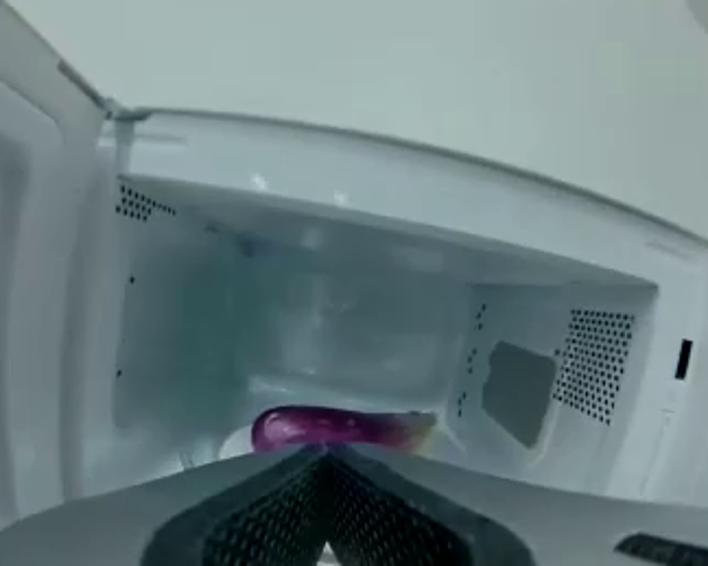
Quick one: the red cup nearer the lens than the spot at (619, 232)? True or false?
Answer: I can't find the red cup in this picture.
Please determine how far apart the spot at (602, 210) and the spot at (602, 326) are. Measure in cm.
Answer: About 9.8 cm
